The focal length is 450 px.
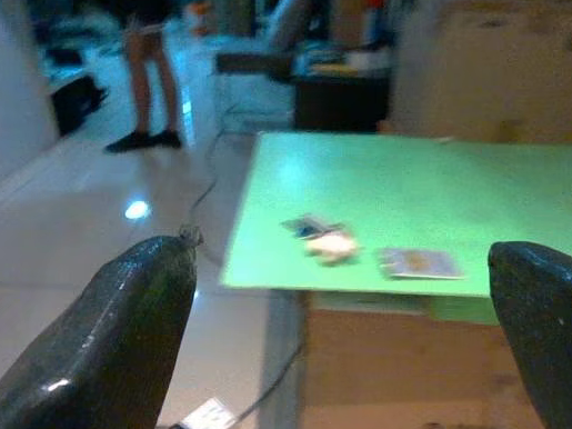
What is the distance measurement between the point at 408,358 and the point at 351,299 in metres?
0.136

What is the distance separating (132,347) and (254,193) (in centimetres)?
52.7

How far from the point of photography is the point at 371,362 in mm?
561

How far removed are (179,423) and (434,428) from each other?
0.494 metres

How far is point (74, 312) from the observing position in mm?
69

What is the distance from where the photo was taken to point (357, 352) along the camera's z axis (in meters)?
0.555

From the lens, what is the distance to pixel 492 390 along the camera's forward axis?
0.561 m

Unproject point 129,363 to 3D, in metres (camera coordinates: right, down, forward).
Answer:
(-0.023, 0.022, 0.068)

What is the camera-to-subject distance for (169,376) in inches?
3.44

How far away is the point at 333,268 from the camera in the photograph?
1.479ft

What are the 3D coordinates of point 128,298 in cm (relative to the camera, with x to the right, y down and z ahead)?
(-2.5, 1.3, 7.2)

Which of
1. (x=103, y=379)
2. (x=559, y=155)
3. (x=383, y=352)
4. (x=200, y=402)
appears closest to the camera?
(x=103, y=379)

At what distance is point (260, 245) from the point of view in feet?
1.600

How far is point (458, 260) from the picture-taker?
0.468 metres

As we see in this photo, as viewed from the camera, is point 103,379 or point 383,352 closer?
point 103,379

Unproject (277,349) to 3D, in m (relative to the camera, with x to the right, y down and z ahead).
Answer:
(-0.020, 0.319, 1.062)

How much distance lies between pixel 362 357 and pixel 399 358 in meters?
0.045

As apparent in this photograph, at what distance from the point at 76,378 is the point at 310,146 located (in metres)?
0.743

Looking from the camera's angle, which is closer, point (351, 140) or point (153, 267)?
point (153, 267)

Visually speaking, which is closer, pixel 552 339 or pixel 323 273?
pixel 552 339

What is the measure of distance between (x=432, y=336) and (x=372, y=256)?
5.63 inches

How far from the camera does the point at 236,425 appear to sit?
89.5 centimetres

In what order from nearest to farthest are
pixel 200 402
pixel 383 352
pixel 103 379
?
pixel 103 379 → pixel 383 352 → pixel 200 402
